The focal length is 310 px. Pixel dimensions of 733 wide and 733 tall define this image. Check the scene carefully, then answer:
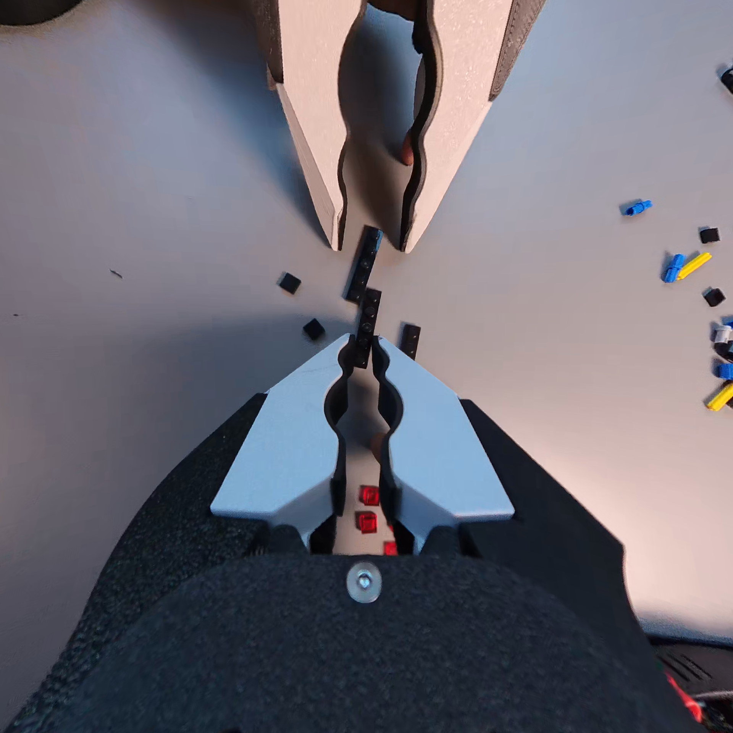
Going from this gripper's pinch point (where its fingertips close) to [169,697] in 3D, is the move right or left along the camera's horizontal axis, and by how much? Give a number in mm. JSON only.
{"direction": "left", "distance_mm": 25}

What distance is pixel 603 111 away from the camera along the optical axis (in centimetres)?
17.8

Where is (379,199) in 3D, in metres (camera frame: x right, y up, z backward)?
(0.007, 0.088, -0.161)

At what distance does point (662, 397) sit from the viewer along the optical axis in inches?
6.74

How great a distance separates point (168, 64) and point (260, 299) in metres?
0.126

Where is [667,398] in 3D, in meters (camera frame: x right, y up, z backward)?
(0.168, -0.018, -0.171)

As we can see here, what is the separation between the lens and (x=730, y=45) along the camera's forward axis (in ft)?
0.620

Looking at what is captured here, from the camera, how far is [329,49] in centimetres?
9.8

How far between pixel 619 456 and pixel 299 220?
0.691 feet

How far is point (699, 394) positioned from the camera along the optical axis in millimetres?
174

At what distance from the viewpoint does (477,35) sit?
9.8cm

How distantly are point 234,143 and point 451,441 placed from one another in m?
0.175

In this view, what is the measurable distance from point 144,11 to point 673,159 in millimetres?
298

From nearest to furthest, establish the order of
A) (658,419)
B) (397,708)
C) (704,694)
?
(397,708) → (704,694) → (658,419)

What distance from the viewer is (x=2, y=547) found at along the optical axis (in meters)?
0.133

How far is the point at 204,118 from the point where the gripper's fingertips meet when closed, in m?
0.136

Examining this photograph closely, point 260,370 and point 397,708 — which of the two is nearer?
point 397,708

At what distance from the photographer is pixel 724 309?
0.585 feet

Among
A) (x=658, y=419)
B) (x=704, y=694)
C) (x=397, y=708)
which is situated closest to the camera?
(x=397, y=708)

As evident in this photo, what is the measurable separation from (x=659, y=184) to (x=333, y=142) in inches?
7.67

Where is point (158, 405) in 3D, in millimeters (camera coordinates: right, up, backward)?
(-97, -18, -144)

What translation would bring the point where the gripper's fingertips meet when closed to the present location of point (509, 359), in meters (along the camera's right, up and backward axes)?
(0.076, -0.011, -0.011)

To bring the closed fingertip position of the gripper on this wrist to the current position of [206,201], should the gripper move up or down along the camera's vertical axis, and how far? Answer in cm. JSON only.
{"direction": "up", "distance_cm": 6.7}

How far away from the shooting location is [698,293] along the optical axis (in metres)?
0.177

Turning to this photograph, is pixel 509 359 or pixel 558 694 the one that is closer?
pixel 558 694

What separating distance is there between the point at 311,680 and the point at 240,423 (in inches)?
2.30

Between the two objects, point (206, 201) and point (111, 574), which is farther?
point (206, 201)
